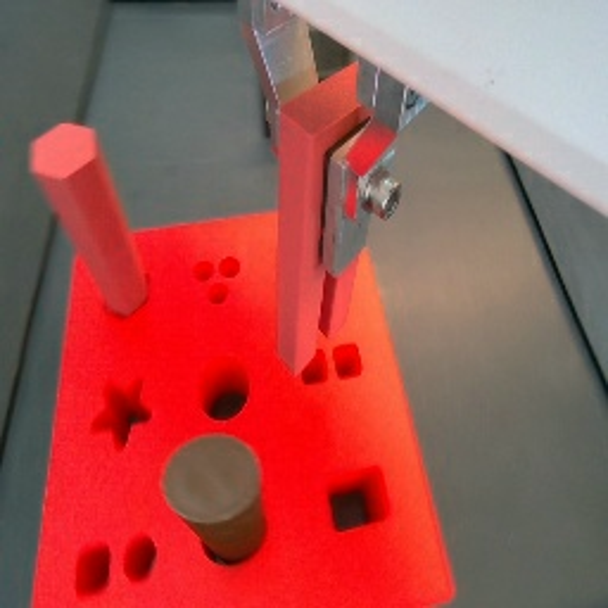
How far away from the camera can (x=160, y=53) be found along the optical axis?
0.481 m

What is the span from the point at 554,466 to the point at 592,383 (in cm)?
7.7

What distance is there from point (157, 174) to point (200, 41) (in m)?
0.192

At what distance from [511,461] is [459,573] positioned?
0.081 m

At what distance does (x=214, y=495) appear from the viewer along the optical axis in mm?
129

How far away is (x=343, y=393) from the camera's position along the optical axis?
0.834ft

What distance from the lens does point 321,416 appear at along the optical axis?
0.246m

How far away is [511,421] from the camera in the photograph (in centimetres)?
30.5

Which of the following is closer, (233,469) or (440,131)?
(233,469)

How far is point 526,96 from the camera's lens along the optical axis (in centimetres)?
6.5

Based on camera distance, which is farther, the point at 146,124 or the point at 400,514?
the point at 146,124

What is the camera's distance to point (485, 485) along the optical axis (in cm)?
28.3

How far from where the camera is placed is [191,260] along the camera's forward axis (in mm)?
291

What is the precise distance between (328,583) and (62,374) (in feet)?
0.650

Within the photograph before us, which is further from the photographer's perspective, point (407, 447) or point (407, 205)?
point (407, 205)

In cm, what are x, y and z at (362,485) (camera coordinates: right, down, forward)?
(4.6, 9.4, 26.0)

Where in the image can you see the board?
[381, 440]

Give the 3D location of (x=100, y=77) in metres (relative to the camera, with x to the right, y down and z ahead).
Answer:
(-0.242, -0.213, 0.455)
